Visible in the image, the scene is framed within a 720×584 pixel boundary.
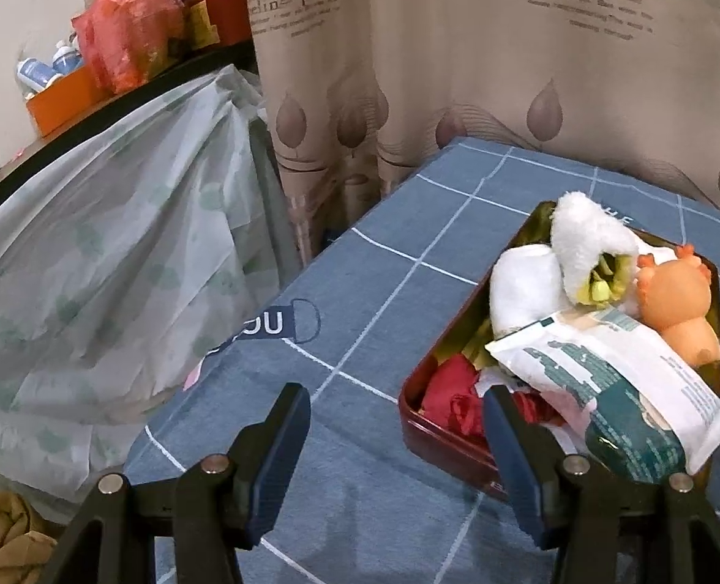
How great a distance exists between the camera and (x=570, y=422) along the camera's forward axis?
6.11 inches

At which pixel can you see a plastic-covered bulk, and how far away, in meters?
(71, 259), 0.463 meters

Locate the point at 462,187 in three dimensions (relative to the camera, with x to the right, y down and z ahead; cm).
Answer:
(11.6, -12.0, 40.8)

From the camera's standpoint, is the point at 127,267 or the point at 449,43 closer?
the point at 449,43

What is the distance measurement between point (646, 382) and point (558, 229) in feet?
0.360

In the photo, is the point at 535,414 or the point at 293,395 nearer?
the point at 293,395

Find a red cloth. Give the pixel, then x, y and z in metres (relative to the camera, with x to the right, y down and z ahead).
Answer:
(454, 397), at (0.048, 0.054, 0.183)

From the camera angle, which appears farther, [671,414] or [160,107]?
[160,107]

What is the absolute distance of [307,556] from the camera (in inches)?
6.75

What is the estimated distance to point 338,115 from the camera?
2.010ft

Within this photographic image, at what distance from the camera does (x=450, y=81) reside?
47.7 centimetres

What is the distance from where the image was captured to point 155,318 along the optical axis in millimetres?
613

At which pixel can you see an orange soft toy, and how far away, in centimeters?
(681, 305), 16.2 centimeters

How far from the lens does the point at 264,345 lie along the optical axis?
0.279 m

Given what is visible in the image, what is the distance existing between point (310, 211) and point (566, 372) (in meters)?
0.580

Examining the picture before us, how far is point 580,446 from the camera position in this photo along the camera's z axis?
0.152 metres

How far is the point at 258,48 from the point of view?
449mm

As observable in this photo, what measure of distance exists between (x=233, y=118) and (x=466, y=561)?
0.692 metres

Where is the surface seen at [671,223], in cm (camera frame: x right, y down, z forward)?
(35.5, -7.9, 31.7)

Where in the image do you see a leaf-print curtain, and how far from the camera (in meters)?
(525, 51), 0.380 meters

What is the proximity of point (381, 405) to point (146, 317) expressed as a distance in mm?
544
